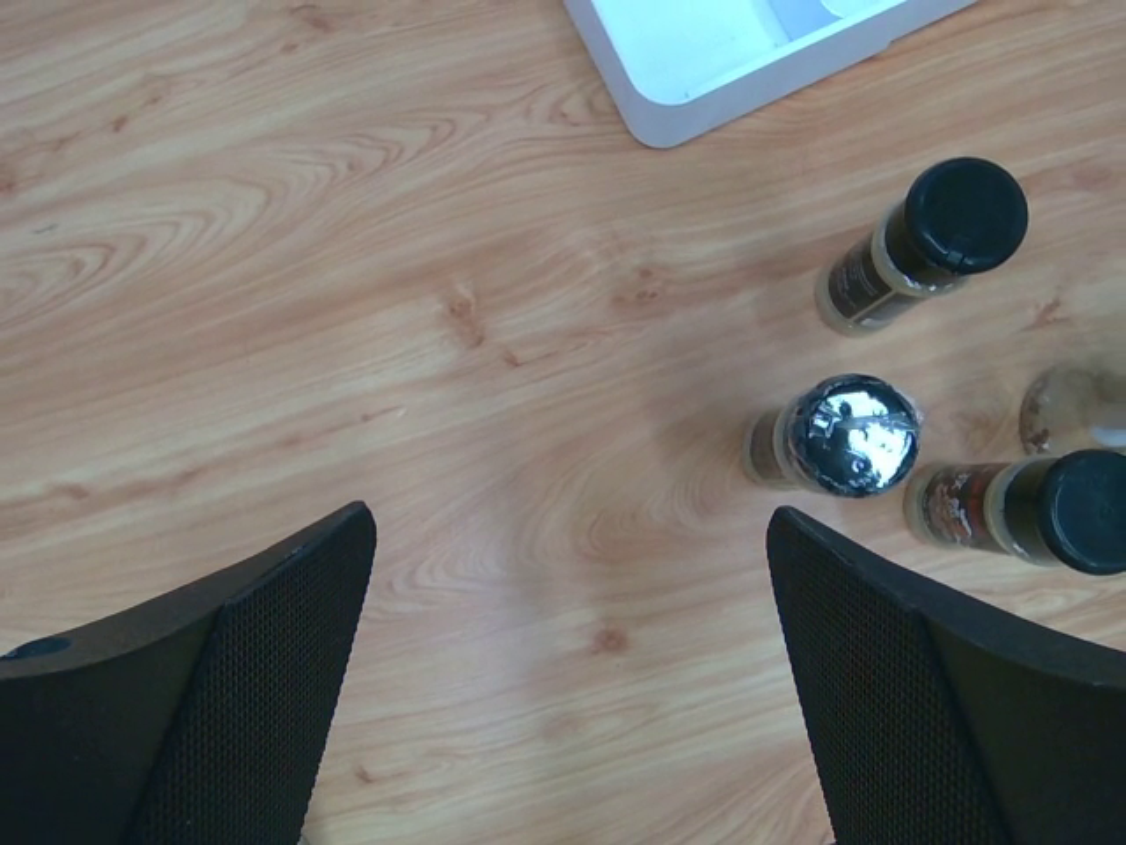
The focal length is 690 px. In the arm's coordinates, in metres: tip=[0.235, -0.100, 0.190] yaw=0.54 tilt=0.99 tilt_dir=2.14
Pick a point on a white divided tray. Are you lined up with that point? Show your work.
White divided tray: pixel (687, 66)
Spot straight below the gripper: (590, 519)
Offset right in the image ≈ 0.049 m
Offset up in the image ≈ 0.227 m
Image right, in the arm's axes = (cos(yaw), sin(yaw)) = (cos(0.54), sin(0.54)) = (0.858, 0.514)
Image up, in the arm's axes = (-sin(yaw), cos(yaw)) = (-0.514, 0.858)
Move = offset right · image right + offset up · image up = 0.049 · (0.858, 0.514) + 0.227 · (-0.514, 0.858) = (-0.075, 0.220) m
Goal = tip + move = (0.235, -0.100) + (-0.075, 0.220) = (0.160, 0.120) m
Distance to move = √((-0.075)² + 0.220²) = 0.232 m
Lined up (within 0.02 m)? 0.232 ≥ 0.02, so no
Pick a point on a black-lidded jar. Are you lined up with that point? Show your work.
Black-lidded jar: pixel (959, 224)
Spot straight below the gripper: (590, 519)
Offset right in the image ≈ 0.127 m
Offset up in the image ≈ 0.099 m
Image right, in the arm's axes = (cos(yaw), sin(yaw)) = (cos(0.54), sin(0.54)) = (0.858, 0.514)
Image up, in the arm's axes = (-sin(yaw), cos(yaw)) = (-0.514, 0.858)
Move = offset right · image right + offset up · image up = 0.127 · (0.858, 0.514) + 0.099 · (-0.514, 0.858) = (0.058, 0.150) m
Goal = tip + move = (0.235, -0.100) + (0.058, 0.150) = (0.293, 0.050) m
Distance to move = √(0.058² + 0.150²) = 0.161 m
Lined up (within 0.02 m)? 0.161 ≥ 0.02, so no
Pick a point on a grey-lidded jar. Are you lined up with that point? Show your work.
Grey-lidded jar: pixel (847, 439)
Spot straight below the gripper: (590, 519)
Offset right in the image ≈ 0.086 m
Offset up in the image ≈ 0.027 m
Image right, in the arm's axes = (cos(yaw), sin(yaw)) = (cos(0.54), sin(0.54)) = (0.858, 0.514)
Image up, in the arm's axes = (-sin(yaw), cos(yaw)) = (-0.514, 0.858)
Move = offset right · image right + offset up · image up = 0.086 · (0.858, 0.514) + 0.027 · (-0.514, 0.858) = (0.060, 0.067) m
Goal = tip + move = (0.235, -0.100) + (0.060, 0.067) = (0.295, -0.033) m
Distance to move = √(0.060² + 0.067²) = 0.090 m
Lined up (within 0.02 m)? 0.090 ≥ 0.02, so no
